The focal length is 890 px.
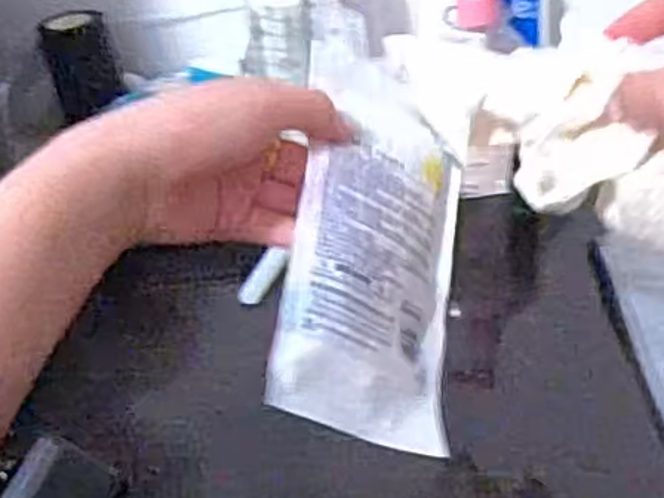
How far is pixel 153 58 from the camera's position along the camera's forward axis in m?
0.670

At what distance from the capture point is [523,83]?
14.82 inches

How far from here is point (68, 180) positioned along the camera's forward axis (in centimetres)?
30.9

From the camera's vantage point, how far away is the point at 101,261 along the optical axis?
1.066 ft

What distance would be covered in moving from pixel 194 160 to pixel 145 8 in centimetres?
35.8

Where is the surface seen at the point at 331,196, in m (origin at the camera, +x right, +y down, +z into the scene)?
(0.000, -0.022, 0.375)

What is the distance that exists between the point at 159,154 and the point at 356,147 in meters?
0.094

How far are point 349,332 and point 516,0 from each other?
0.329 metres

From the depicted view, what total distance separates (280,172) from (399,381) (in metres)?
0.107

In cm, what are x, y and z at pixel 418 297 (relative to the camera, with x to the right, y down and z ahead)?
(3.9, 2.2, 39.8)

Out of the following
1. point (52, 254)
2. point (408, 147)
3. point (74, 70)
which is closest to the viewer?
point (52, 254)

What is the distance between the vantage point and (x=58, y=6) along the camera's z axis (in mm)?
626

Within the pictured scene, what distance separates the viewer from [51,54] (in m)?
0.631

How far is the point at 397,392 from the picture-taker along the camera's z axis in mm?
378

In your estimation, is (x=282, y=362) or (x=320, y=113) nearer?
(x=282, y=362)

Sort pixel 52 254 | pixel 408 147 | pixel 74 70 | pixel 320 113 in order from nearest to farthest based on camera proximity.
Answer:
pixel 52 254
pixel 320 113
pixel 408 147
pixel 74 70

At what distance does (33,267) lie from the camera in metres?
0.291

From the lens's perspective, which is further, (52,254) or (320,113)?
(320,113)

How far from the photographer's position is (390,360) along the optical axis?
376mm

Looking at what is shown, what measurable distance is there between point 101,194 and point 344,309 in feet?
0.350

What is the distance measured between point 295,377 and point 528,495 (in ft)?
0.951

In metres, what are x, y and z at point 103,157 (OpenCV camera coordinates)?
(-0.081, -0.032, 0.320)

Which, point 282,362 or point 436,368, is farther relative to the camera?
point 436,368
